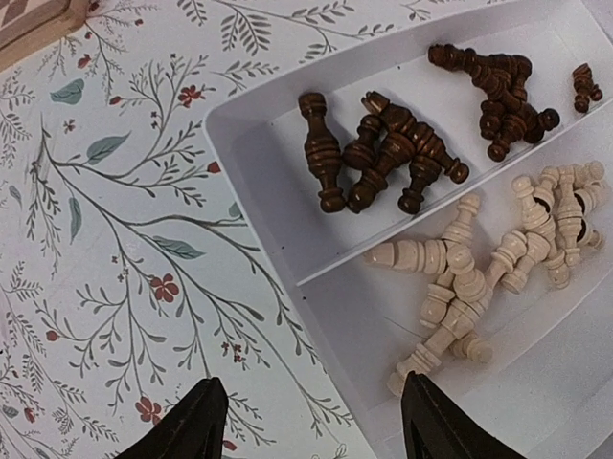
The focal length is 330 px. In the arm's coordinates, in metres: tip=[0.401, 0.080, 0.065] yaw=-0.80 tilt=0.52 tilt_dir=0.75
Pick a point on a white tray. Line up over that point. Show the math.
White tray: at (358, 310)
Where the gripper would land: (310, 350)
Offset right in the image ~ 0.024 m
Offset up in the image ~ 0.017 m
Image right, in the arm's axes = (cos(yaw), sin(yaw)) = (cos(-0.80), sin(-0.80)) = (0.697, -0.717)
Image up, in the arm's axes = (-sin(yaw), cos(yaw)) = (0.717, 0.697)
Move = offset right * image right + offset up * image up = 0.024 * (0.697, -0.717) + 0.017 * (0.717, 0.697) = (0.029, -0.005) m
Target = tip + move = (0.401, 0.080) + (0.029, -0.005) = (0.430, 0.075) m
Distance to move = sqrt(0.029**2 + (-0.005)**2) = 0.029 m
Lined up to begin with (within 0.02 m)? 0.029 >= 0.02, so no
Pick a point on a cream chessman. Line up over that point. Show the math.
Cream chessman: at (552, 238)
Where the gripper would land: (310, 350)
Offset right in the image ~ 0.131 m
Offset up in the image ~ 0.047 m
Image right, in the arm's axes = (cos(yaw), sin(yaw)) = (cos(-0.80), sin(-0.80)) = (0.697, -0.717)
Image up, in the arm's axes = (-sin(yaw), cos(yaw)) = (0.717, 0.697)
Move = offset right * image right + offset up * image up = 0.131 * (0.697, -0.717) + 0.047 * (0.717, 0.697) = (0.125, -0.061) m
Target = tip + move = (0.401, 0.080) + (0.125, -0.061) = (0.526, 0.019) m
Distance to move = sqrt(0.125**2 + (-0.061)**2) = 0.139 m
Lined up to begin with (within 0.02 m)? 0.139 >= 0.02, so no
